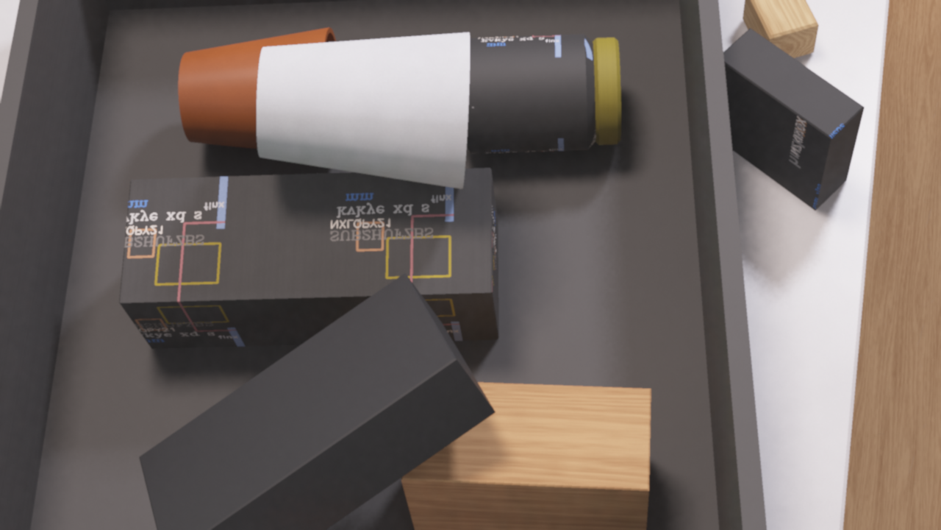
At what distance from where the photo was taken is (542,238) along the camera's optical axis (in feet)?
3.149

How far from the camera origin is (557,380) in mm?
912

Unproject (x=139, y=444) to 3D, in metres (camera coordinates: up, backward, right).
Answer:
(-0.102, -0.909, -0.188)

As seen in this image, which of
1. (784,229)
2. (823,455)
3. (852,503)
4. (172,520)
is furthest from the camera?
(852,503)

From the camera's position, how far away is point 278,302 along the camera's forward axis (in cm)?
87.5

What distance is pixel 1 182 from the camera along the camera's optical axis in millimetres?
864

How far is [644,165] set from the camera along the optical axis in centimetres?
98.1

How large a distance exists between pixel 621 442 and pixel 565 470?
0.031 meters

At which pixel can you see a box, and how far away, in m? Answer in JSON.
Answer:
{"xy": [320, 425], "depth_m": 0.764}

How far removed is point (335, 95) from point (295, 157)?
4.4 cm

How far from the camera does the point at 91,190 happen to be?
1000 mm

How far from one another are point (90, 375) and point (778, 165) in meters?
0.424

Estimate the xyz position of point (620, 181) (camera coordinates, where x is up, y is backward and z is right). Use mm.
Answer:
(51, -976, 91)

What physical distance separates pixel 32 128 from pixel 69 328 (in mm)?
122

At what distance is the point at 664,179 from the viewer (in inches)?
38.38

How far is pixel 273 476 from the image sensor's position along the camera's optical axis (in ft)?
2.472

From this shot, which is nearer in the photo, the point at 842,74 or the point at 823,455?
the point at 823,455

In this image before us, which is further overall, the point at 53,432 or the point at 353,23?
the point at 353,23
